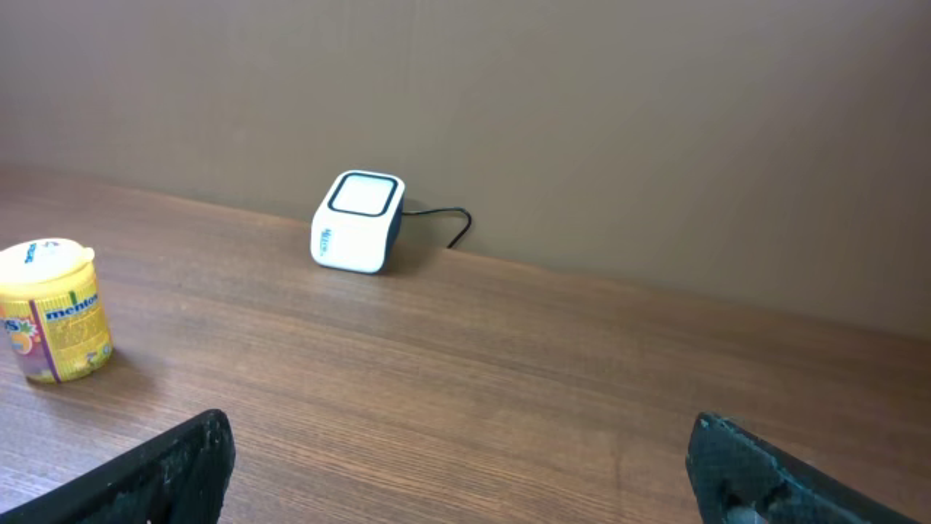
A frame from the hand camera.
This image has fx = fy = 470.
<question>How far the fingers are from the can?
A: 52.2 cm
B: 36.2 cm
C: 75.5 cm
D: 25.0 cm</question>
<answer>B</answer>
